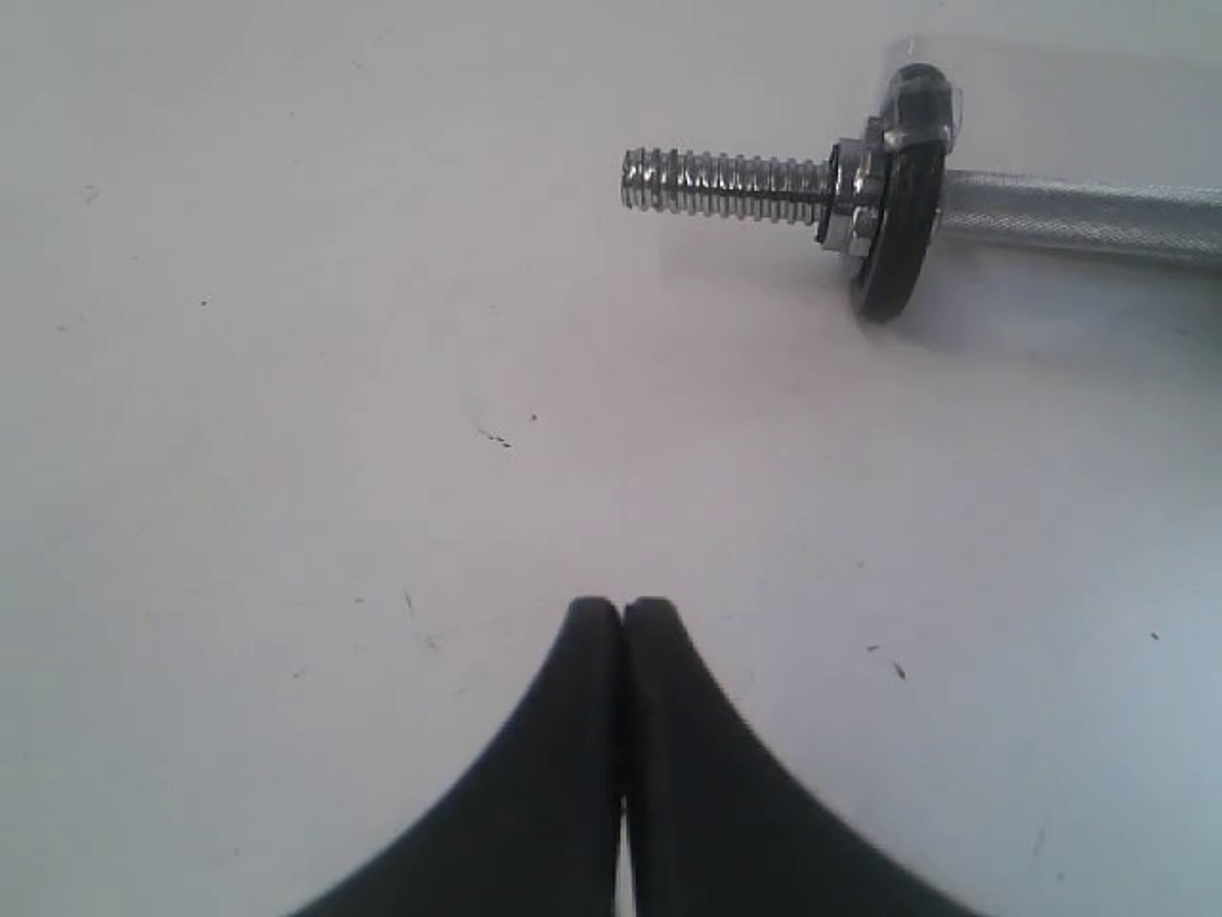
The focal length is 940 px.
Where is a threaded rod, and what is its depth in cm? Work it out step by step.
Position in the image: (669, 182)
Edge pixels: (623, 177), (829, 194)
Size in the image = √((829 − 623)² + (194 − 177)²) = 207 px
Physical size ≈ 7.8 cm
Depth = focal length × physical size ÷ size in the image = 940 × 7.8 ÷ 207 = 35.4 cm
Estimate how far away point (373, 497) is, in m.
0.303
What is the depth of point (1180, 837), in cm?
22.9
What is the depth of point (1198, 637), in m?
0.266
